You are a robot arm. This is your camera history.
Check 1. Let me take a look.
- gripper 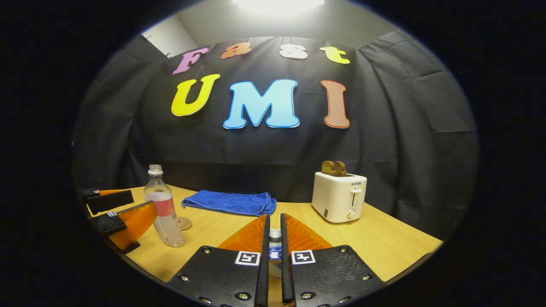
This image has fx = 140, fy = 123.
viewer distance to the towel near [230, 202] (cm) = 47.4
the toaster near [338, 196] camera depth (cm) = 34.1
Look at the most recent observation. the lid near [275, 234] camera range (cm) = 10.1
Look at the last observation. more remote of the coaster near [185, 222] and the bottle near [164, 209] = coaster
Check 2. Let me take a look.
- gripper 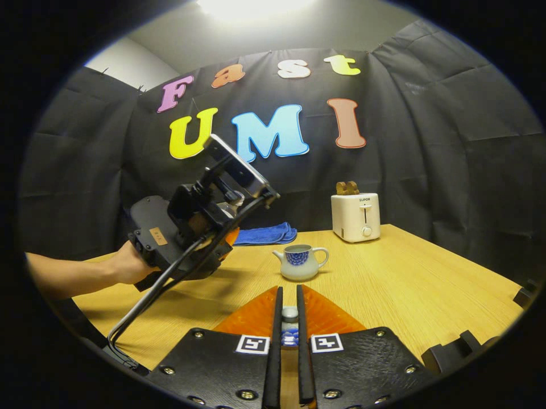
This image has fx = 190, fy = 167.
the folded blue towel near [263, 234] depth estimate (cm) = 68.4
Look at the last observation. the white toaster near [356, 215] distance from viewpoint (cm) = 49.7
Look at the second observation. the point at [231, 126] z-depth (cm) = 81.6
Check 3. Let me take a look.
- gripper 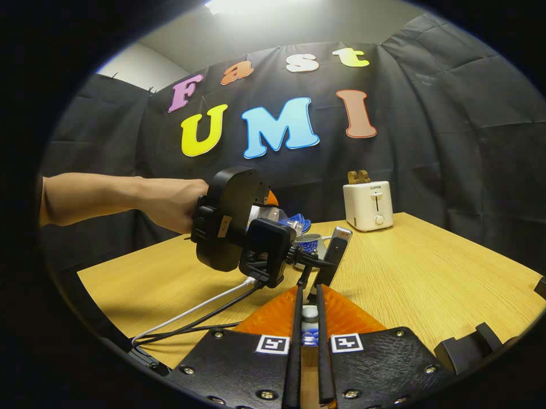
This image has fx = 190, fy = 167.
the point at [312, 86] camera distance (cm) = 73.6
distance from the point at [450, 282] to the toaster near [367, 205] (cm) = 36.5
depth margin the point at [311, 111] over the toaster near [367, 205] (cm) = 25.8
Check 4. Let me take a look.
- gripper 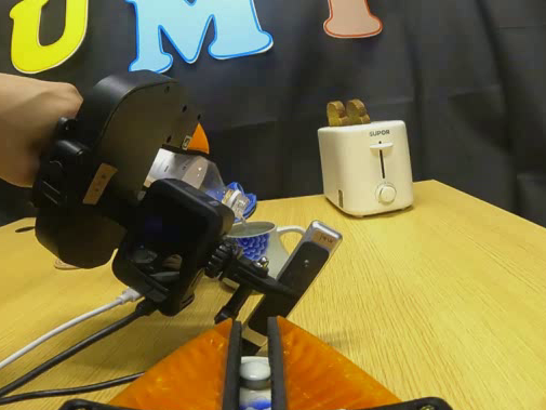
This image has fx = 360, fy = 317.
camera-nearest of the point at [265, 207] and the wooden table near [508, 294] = wooden table near [508, 294]
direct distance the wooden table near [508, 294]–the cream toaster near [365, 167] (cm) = 33.1
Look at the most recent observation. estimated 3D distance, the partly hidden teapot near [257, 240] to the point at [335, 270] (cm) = 9.6
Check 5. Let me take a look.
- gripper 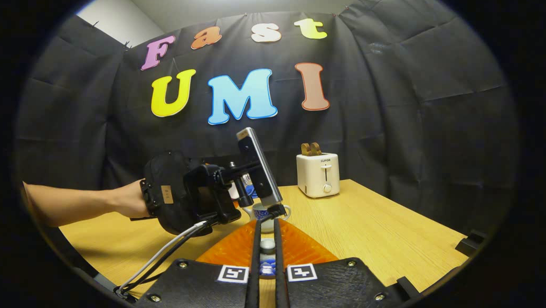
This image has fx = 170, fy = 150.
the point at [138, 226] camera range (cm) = 32.8
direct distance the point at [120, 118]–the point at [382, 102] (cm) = 153.0
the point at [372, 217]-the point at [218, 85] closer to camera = point at [372, 217]
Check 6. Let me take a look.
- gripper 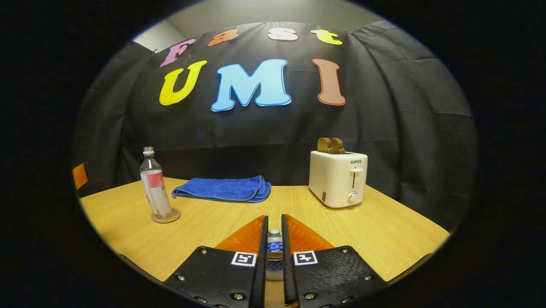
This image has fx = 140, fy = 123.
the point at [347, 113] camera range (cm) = 54.1
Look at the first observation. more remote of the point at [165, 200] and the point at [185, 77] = point at [185, 77]
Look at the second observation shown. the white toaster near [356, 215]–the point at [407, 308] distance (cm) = 36.8
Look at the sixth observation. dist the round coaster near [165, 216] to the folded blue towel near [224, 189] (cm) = 23.8
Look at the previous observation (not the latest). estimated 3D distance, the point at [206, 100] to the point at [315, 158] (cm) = 63.8
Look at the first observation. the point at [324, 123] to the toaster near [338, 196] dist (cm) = 40.4
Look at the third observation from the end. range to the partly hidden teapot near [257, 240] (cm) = 35.2
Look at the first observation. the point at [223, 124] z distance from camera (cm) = 59.5
